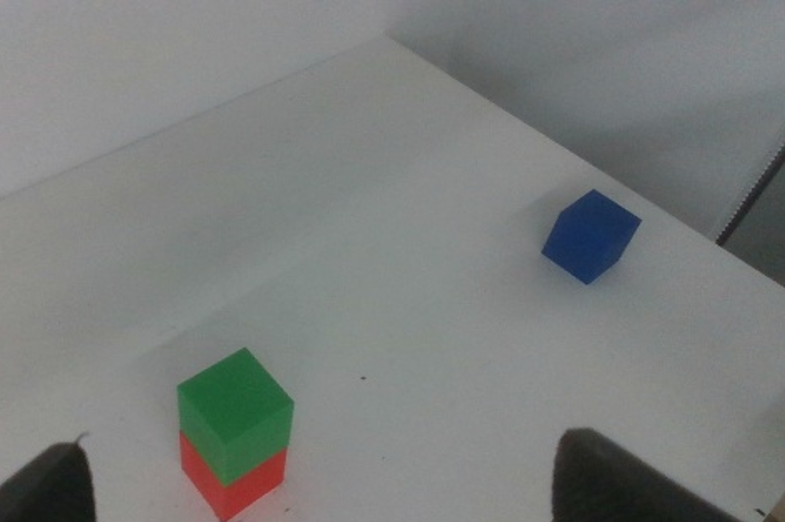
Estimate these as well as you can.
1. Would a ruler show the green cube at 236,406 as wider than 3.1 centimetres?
yes
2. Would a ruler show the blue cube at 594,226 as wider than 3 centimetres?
yes
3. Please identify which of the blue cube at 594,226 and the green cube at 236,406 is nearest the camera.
green cube
